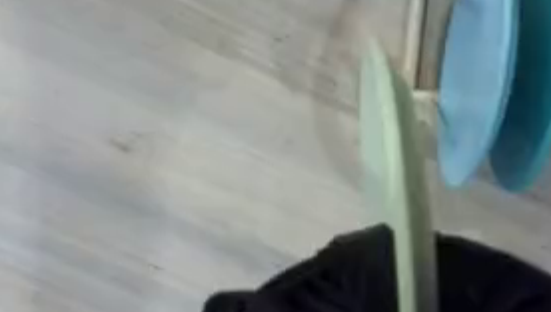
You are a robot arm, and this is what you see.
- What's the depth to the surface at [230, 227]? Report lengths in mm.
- approx. 445 millimetres
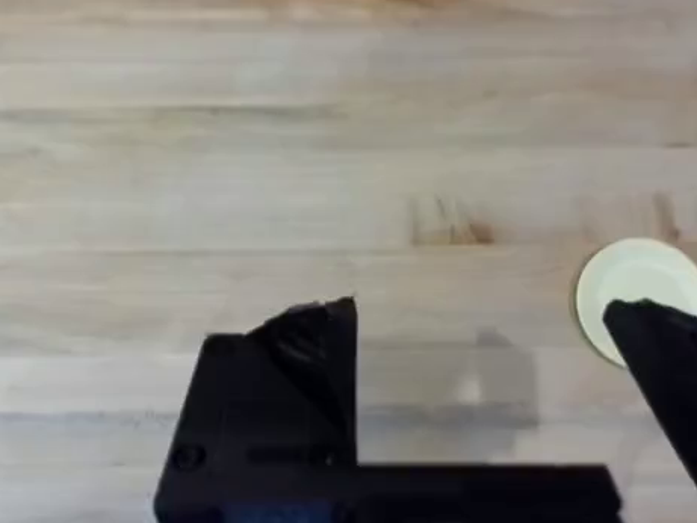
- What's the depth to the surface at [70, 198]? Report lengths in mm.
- approx. 497 millimetres
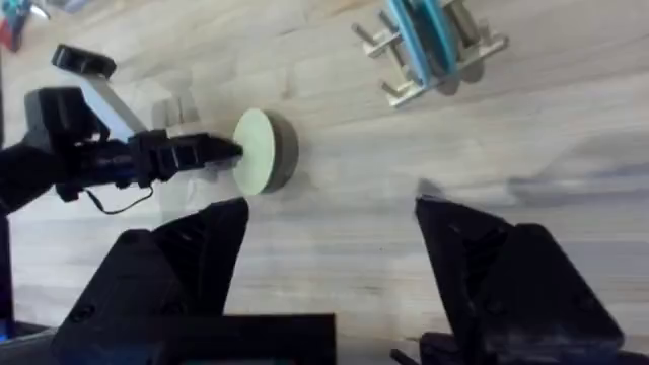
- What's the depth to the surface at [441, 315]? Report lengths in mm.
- approx. 404 millimetres
